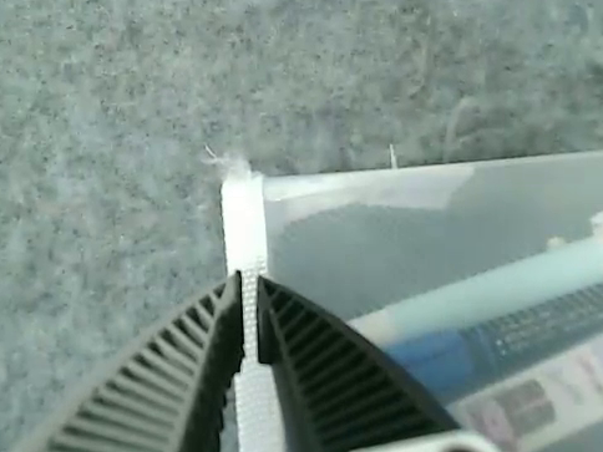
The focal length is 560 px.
<question>Using depth, how far is the spot at pixel 308,177 from the spot at pixel 165,384?
a. 7.8 cm b. 14.8 cm c. 4.1 cm d. 28.4 cm</question>
<answer>a</answer>
<question>What distance is the spot at pixel 130,179 from the camera at?
a. 16.0 cm b. 8.3 cm</question>
<answer>a</answer>
<question>What's the distance to the spot at pixel 212,16 from the camera position?
a. 37.1 cm b. 3.6 cm c. 7.9 cm d. 17.1 cm</question>
<answer>d</answer>
<question>Depth to the spot at pixel 132,151, please.
a. 16.2 cm b. 8.7 cm</question>
<answer>a</answer>
<question>Is the separation between the spot at pixel 308,177 and the camera under 20 cm?
a. Yes b. No</question>
<answer>a</answer>
